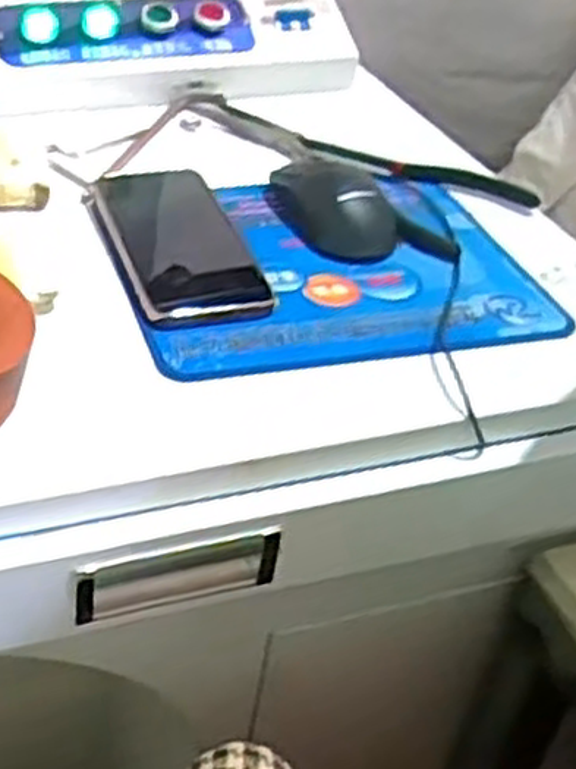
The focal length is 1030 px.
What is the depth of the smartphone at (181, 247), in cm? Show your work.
Edge pixels: (90, 186), (274, 305)
Physical size across the line of sight ≈ 13.9 cm
Apparent size = sqrt((274 - 90)^2 + (305 - 186)^2) = 219 px
Distance = focal length * physical size / apparent size = 1030 * 13.9 / 219 = 65.4 cm
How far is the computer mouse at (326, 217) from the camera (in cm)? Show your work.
Edge pixels: (291, 162), (386, 258)
Physical size across the line of sight ≈ 9.0 cm
Apparent size = sqrt((386 - 291)^2 + (258 - 162)^2) = 135 px
Distance = focal length * physical size / apparent size = 1030 * 9.0 / 135 = 68.7 cm
